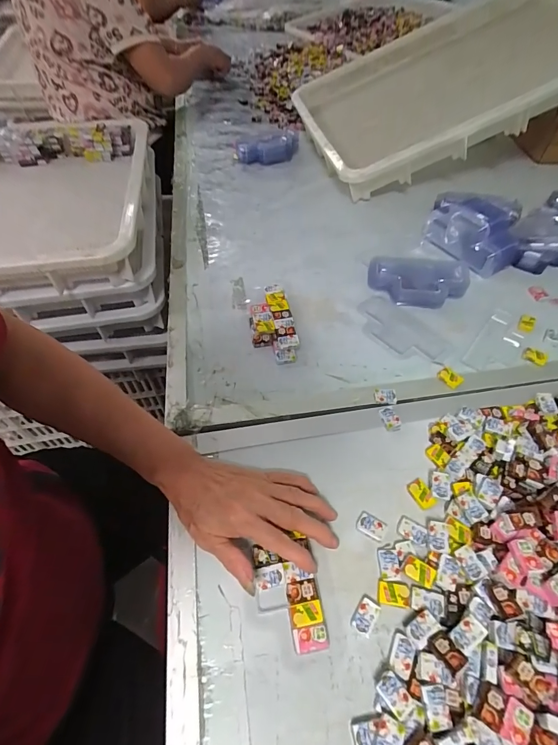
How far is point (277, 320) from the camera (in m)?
0.496
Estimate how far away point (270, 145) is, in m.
0.802
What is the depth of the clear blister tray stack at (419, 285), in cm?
55.2
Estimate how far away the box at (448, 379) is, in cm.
46.2
